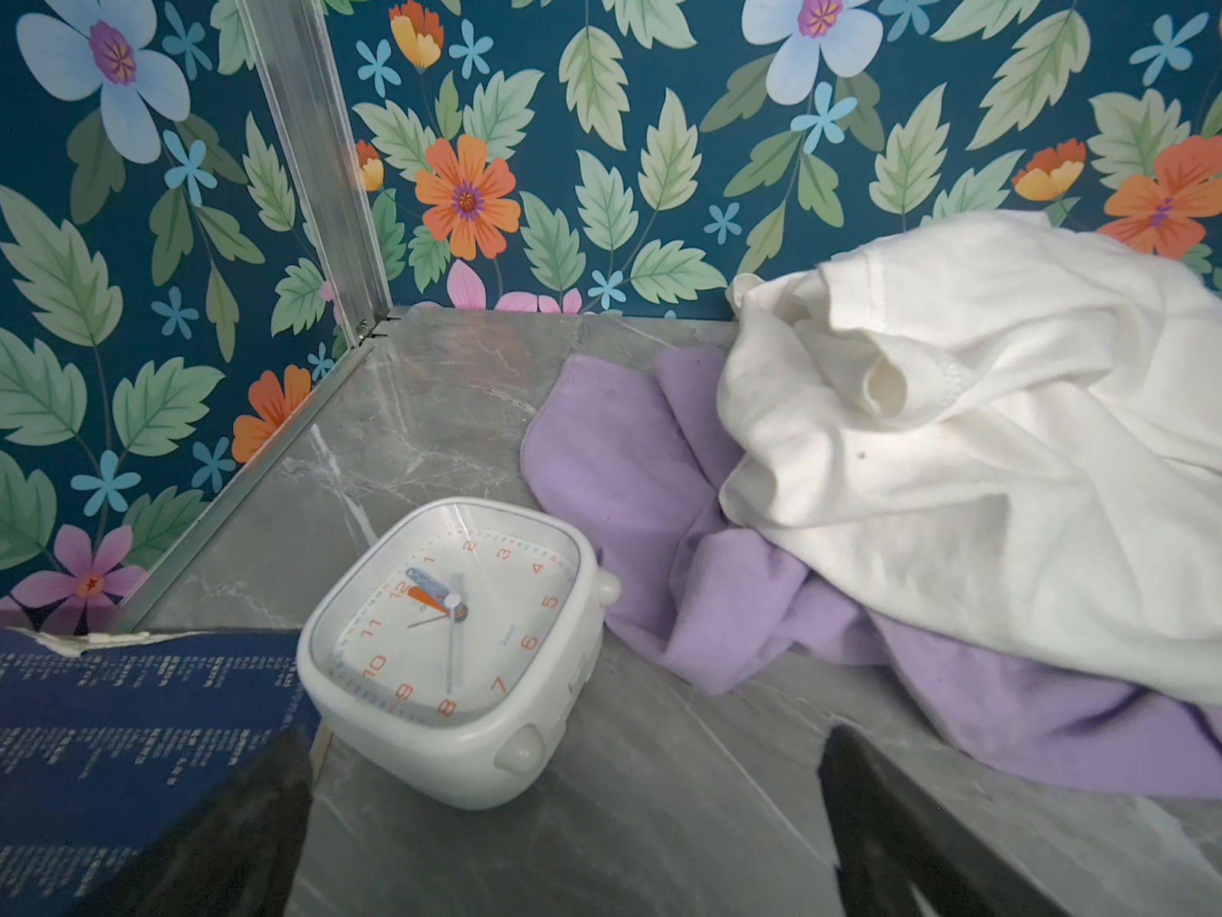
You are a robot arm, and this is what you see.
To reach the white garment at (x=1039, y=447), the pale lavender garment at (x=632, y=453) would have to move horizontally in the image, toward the right.
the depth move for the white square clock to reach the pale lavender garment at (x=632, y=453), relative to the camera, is farther
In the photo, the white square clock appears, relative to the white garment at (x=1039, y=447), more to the left.
